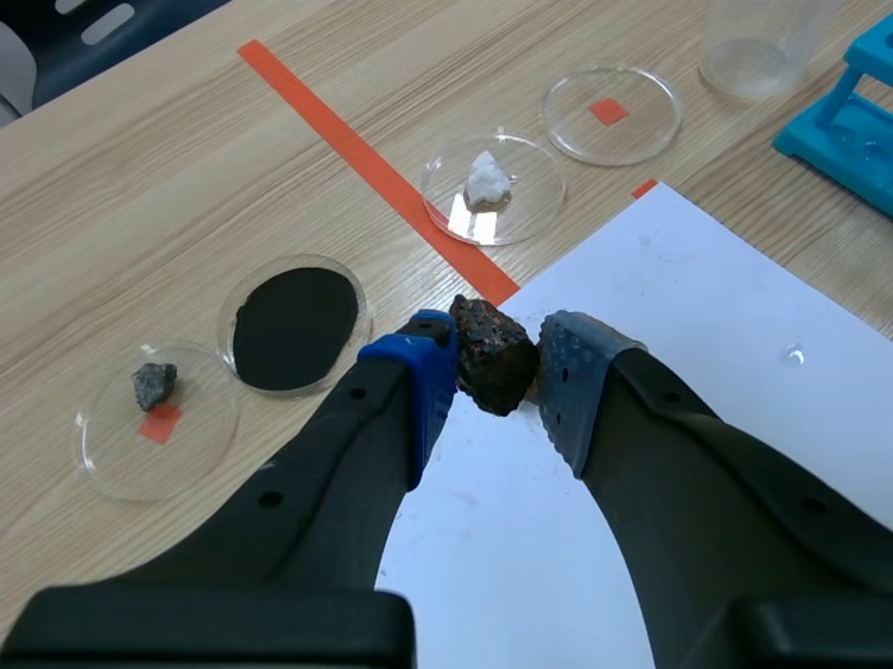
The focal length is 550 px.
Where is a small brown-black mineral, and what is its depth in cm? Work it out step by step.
Position in the image: (154, 379)
Edges: (154, 364), (154, 407)
Size in pixels = 407 - 364 = 43 px
Physical size ≈ 2.4 cm
Depth = focal length × physical size / size in pixels = 550 × 2.4 / 43 = 30.7 cm
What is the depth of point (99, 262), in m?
0.36
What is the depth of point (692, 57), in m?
0.39
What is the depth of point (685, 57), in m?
0.39
